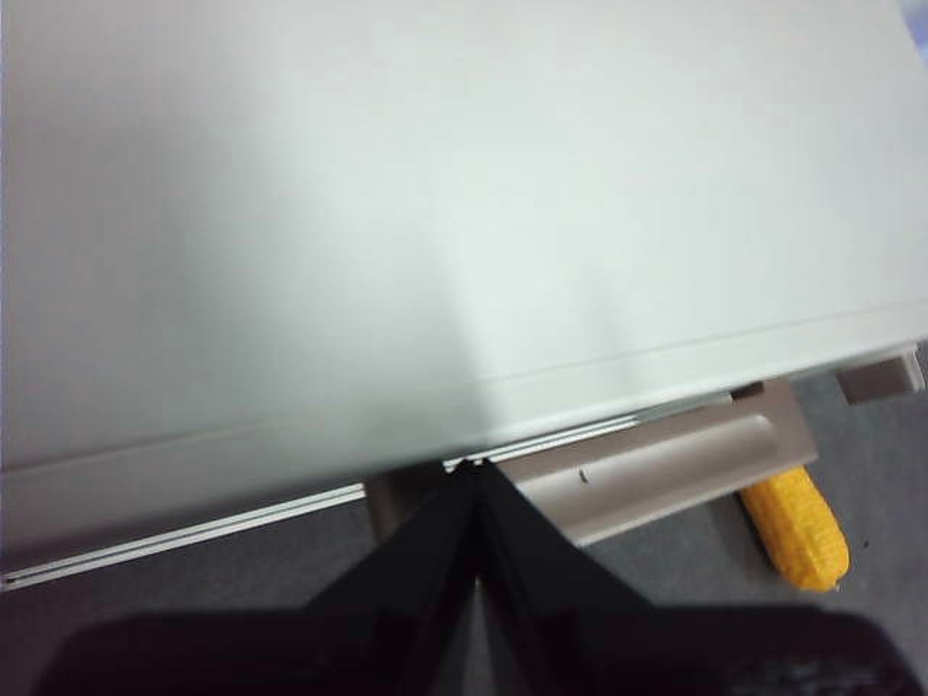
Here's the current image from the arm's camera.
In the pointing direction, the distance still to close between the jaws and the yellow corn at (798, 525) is 237 mm.
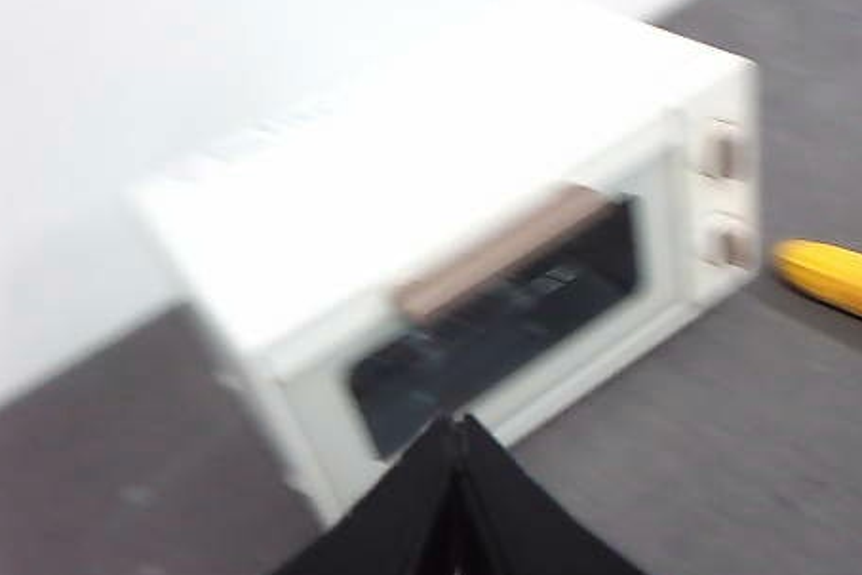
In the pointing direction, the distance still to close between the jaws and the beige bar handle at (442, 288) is 318 mm.
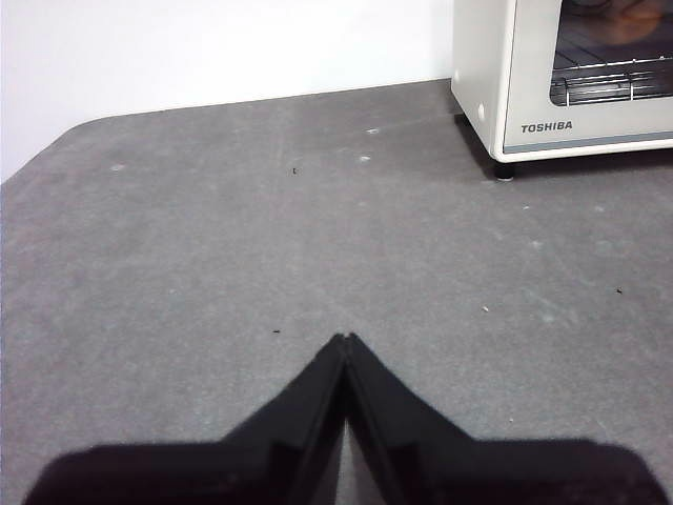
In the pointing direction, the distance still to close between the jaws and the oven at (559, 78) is 292 mm.
